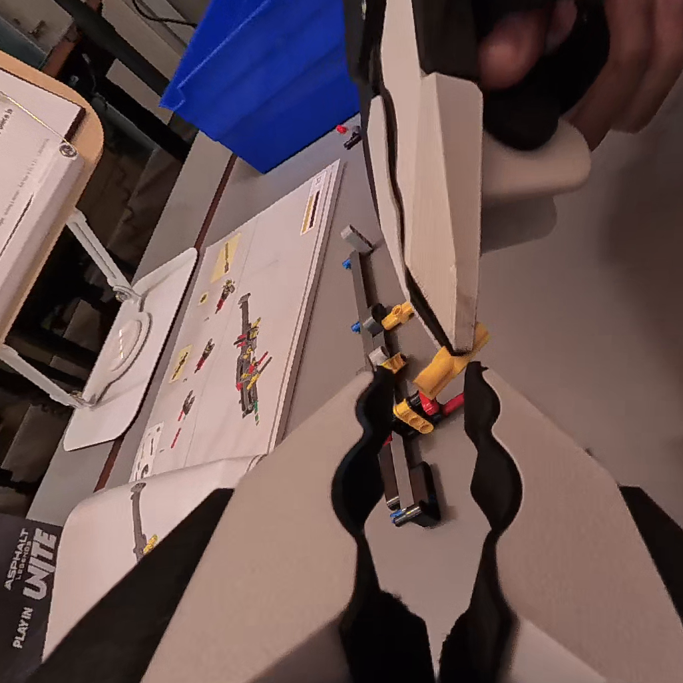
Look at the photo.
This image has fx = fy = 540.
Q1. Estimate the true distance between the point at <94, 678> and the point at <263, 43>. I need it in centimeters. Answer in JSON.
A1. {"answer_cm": 48.2}

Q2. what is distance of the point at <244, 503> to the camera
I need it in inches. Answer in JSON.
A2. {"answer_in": 3.6}

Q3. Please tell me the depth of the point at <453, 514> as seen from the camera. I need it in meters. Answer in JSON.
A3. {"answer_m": 0.218}

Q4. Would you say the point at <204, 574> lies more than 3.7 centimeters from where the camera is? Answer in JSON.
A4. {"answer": true}

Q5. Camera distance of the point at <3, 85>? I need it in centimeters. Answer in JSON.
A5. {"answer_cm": 56.2}

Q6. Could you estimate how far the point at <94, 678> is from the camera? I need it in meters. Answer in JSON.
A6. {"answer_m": 0.065}

